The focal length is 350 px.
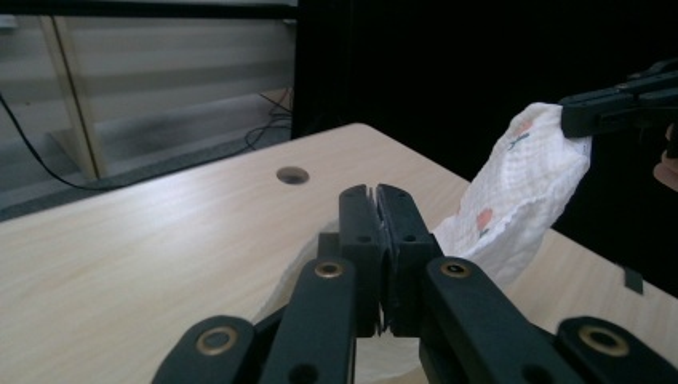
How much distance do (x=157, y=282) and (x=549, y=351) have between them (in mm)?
359

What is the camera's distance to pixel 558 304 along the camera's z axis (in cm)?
40.1

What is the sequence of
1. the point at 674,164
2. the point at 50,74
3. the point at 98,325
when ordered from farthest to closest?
the point at 50,74
the point at 98,325
the point at 674,164

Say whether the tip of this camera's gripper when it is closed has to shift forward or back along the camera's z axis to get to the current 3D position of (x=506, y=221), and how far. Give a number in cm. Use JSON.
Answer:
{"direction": "forward", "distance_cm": 9.0}

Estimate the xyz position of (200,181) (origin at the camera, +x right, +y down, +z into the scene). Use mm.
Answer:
(-189, -15, 473)

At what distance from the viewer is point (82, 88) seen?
1222mm

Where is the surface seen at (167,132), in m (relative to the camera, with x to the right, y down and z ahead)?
(-0.892, -0.313, 1.792)

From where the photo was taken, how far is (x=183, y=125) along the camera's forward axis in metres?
1.885

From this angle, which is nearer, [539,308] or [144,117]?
[539,308]

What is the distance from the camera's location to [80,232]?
0.368 metres

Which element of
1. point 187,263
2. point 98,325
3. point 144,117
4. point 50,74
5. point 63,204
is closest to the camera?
point 98,325

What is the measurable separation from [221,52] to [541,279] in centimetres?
159.1

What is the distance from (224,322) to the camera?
0.061m

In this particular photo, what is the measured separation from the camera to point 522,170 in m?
0.232

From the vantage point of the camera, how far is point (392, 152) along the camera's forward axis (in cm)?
63.7

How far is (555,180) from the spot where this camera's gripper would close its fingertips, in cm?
16.6

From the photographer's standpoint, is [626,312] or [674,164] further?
[626,312]

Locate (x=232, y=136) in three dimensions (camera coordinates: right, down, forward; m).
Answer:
(-0.588, -0.306, 1.914)

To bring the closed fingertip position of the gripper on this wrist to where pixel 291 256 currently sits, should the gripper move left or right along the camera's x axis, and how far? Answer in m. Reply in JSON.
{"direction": "left", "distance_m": 0.063}

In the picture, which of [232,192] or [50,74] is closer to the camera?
[232,192]

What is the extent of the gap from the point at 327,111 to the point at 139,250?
1.200 meters

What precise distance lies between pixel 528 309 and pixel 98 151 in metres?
1.547

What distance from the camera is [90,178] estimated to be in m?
1.387

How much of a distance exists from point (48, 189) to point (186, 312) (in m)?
1.373

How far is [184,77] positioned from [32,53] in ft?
1.715

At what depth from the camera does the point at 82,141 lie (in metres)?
1.300

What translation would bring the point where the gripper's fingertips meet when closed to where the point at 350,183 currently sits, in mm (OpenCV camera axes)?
(8, -21, 419)
